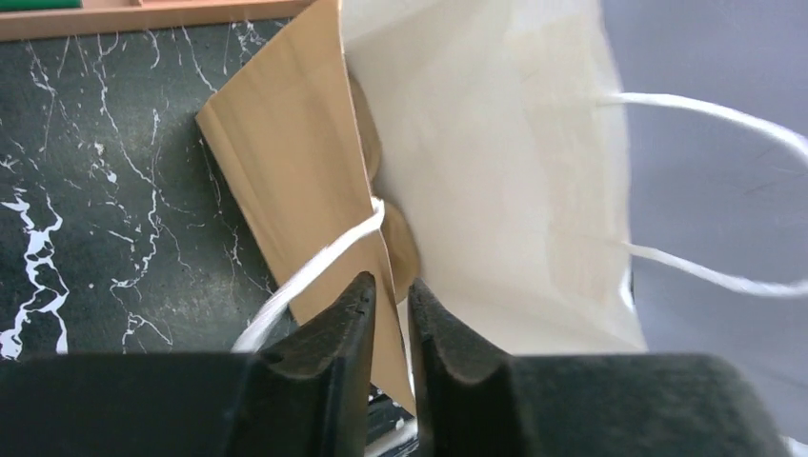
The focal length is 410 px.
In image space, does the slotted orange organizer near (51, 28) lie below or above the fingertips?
above
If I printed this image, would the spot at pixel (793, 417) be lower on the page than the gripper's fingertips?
yes
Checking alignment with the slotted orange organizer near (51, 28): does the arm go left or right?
left
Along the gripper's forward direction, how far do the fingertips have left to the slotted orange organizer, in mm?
approx. 189 millimetres
